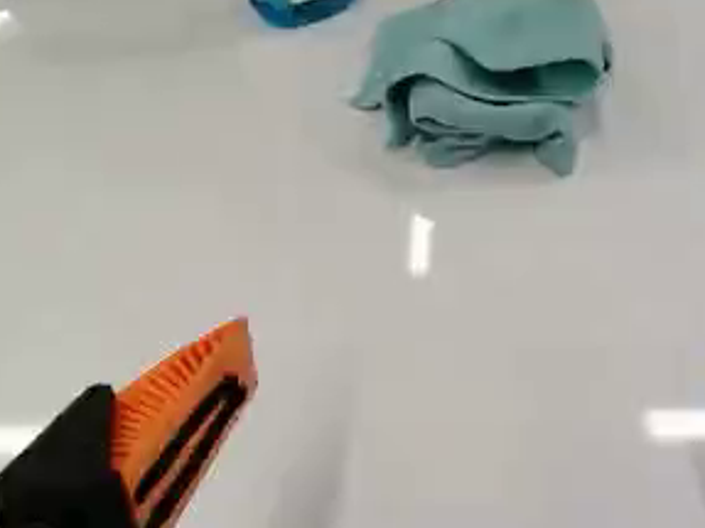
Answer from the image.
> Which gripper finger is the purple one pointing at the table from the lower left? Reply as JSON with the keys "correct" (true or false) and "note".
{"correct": false, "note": "The gripper finger at the lower left is orange and black, not purple."}
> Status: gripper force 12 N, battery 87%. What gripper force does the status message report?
12 N
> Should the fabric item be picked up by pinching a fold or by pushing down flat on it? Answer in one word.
Pinching
> Please report the distance between the lens and the white counter at (281, 502).
About 25.2 centimetres from the camera.
> The white counter at (281, 502) from the green towel at (492, 67), distance?
Just about 27.2 centimetres.
> I need to know which of the point at (146, 354) and the point at (372, 521) is farther from the camera.
The point at (146, 354), I'd say.
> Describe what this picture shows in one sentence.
A gripper finger reaches in over a shiny pale surface with a crumpled cloth near the top and part of a blue object at the top edge.
